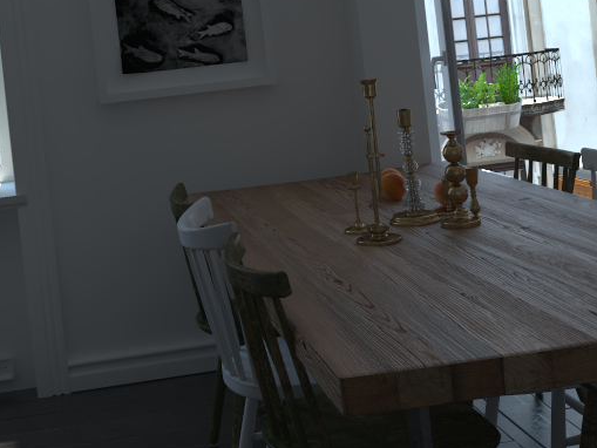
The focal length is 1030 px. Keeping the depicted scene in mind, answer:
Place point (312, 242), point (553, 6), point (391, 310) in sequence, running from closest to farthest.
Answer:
point (391, 310), point (312, 242), point (553, 6)

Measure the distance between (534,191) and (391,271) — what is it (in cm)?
97

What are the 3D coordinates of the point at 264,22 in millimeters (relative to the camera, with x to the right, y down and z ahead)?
(-127, -772, 3939)

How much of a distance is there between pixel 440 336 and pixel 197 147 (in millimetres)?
2283

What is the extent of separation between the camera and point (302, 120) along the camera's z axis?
4066 millimetres

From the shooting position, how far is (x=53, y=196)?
3898mm

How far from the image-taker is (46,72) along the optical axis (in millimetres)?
3820

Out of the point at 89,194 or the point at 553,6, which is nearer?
the point at 89,194

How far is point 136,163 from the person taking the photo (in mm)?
3949

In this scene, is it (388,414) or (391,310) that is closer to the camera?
(391,310)

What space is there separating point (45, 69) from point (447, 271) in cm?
209

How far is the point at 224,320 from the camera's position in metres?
2.53

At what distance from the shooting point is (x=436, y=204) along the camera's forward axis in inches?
123

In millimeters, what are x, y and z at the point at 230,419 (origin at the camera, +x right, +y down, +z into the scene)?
(-233, 643, 3608)

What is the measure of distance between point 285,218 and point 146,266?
1068mm

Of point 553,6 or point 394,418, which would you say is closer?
point 394,418

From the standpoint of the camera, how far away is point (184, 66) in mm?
3930

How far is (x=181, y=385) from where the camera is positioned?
3.99m

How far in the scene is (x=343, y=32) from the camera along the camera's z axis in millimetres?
4048

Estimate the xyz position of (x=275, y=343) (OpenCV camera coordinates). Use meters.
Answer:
(-0.05, 0.22, 2.05)

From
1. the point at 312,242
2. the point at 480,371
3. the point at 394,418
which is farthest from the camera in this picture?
the point at 312,242

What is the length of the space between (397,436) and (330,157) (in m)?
2.07

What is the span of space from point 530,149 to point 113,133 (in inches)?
60.5
